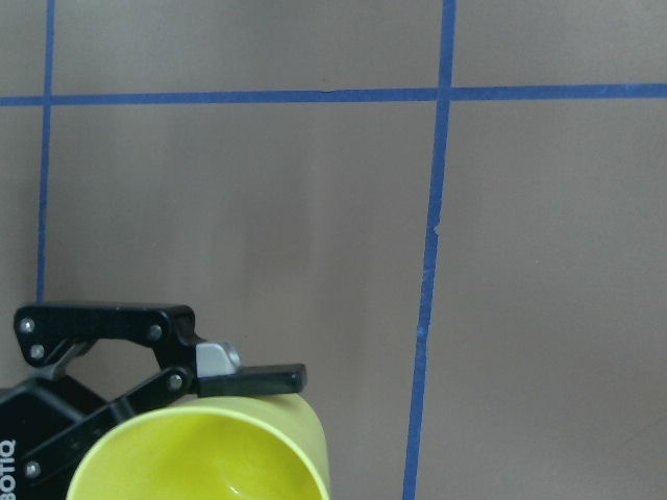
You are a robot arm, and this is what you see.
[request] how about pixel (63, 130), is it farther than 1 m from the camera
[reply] no
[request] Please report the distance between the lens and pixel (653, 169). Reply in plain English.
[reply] About 0.327 m from the camera.
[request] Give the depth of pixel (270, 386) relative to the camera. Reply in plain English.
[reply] Somewhere near 0.177 m.
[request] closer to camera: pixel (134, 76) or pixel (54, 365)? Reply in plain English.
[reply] Should be pixel (54, 365).
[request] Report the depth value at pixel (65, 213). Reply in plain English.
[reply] 0.489 m.
